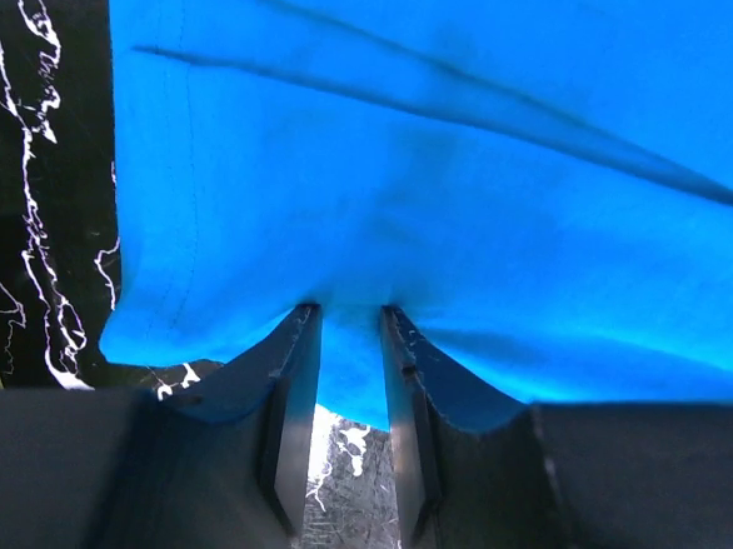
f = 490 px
(1) Does the ray from the fingers go within 40 mm of the blue cloth at (495, 143)? Reply YES or NO.
Solution: NO
(2) How far in front of the tool tip does the blue cloth at (495, 143) sit along the gripper's pointing direction, ignoring sideways offset?
Solution: 16 mm
